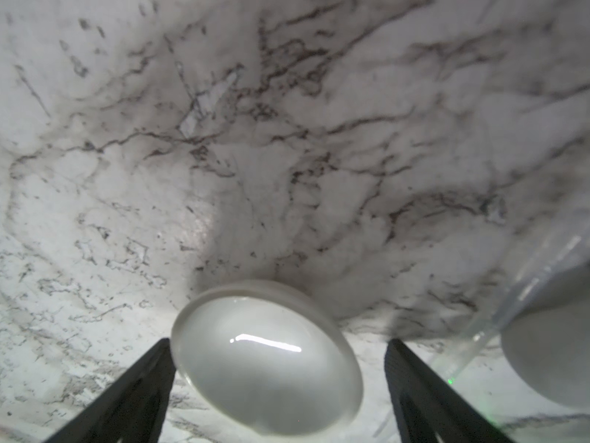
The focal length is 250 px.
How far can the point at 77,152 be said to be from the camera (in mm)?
75

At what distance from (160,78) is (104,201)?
4.7cm

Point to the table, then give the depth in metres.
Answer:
(282,134), 0.069 metres

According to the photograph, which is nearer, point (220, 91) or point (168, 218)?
point (220, 91)

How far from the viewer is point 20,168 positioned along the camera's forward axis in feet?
0.261

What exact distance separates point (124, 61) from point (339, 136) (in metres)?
0.061

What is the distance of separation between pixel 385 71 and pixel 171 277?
0.098 m

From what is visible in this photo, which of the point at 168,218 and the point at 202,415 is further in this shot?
the point at 202,415

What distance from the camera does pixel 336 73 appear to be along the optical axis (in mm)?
61

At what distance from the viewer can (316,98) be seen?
64mm

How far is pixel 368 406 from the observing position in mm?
128

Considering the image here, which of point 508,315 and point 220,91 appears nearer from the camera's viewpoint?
point 220,91

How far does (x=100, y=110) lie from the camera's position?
2.71 inches

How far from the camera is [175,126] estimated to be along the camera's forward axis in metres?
0.069

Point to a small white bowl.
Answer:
(267, 367)

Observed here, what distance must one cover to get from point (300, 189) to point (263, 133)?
0.019 m

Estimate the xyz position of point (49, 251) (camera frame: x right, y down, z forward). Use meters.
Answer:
(-0.101, 0.012, 0.097)

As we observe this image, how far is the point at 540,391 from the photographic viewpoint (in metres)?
0.080

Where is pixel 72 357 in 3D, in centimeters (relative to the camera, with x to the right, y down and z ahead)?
(-12.3, 7.0, 13.2)
